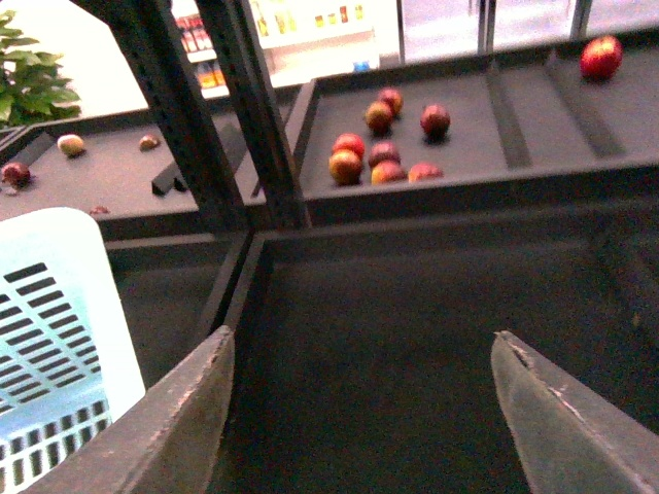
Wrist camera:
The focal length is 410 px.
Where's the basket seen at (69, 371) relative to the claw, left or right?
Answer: left
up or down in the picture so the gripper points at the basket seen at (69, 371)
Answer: down
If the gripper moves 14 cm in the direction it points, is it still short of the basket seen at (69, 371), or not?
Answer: yes
